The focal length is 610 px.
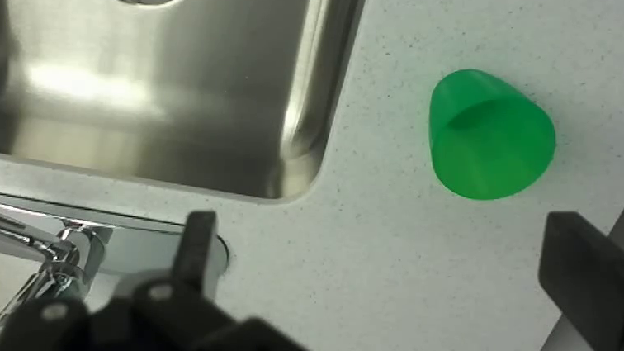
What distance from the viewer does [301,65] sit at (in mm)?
600

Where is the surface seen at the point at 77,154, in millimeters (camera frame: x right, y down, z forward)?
(-216, -19, 541)

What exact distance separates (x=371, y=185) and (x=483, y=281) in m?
0.149

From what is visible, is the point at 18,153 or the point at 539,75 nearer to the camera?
the point at 539,75

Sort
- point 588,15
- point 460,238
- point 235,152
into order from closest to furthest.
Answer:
1. point 588,15
2. point 460,238
3. point 235,152

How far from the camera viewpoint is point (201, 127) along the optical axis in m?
0.629

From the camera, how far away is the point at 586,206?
52.7 centimetres

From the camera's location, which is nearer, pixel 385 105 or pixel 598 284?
pixel 598 284

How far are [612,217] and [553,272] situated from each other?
41.9cm

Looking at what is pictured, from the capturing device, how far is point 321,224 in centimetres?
53.2

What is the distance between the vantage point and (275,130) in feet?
2.067

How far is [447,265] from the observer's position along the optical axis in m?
0.559

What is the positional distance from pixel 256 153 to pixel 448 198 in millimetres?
207

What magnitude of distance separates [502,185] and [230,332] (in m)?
0.364

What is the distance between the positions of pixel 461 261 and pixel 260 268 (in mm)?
181

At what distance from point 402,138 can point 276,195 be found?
0.397ft

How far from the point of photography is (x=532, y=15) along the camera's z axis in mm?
440

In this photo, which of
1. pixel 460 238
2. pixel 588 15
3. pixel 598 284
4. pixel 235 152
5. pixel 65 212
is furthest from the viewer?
pixel 235 152

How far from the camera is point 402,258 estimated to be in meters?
0.554

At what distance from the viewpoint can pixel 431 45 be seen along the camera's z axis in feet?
1.472

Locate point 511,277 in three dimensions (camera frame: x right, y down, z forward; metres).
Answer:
(0.178, 0.091, 0.567)

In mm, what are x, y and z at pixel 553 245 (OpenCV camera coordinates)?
(61, 18, 160)

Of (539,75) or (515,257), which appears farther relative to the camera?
(515,257)
